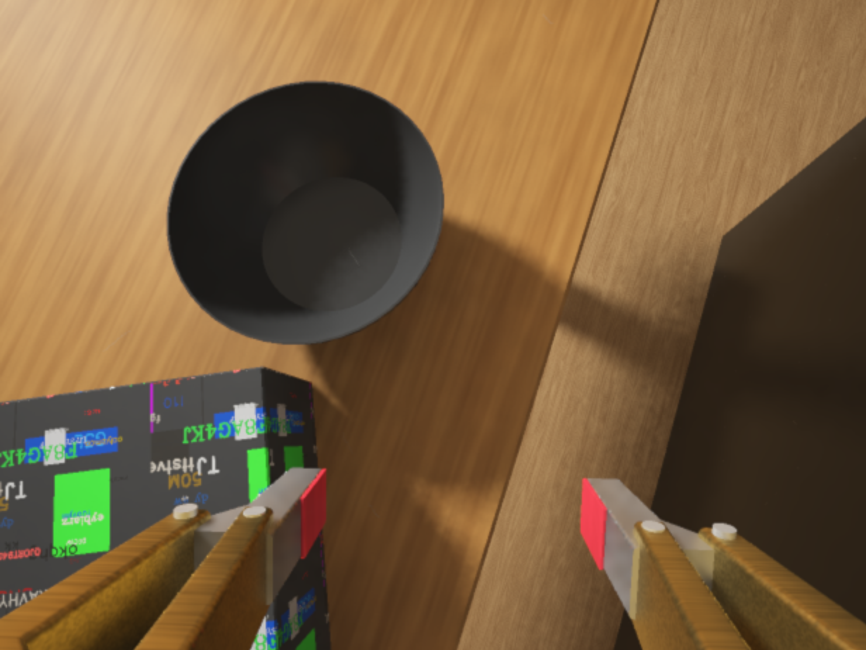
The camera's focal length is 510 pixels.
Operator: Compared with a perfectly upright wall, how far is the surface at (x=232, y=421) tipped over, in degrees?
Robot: 90 degrees.
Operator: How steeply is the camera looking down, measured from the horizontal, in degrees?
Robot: 76 degrees.
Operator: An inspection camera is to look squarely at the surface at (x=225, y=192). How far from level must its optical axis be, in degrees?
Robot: 31 degrees.
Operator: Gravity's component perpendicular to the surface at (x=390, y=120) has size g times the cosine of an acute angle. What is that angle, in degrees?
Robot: 72 degrees.
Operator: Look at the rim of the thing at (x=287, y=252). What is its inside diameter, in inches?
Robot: 4.7 in.
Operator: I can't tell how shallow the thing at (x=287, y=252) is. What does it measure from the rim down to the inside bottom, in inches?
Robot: 1.7 in.
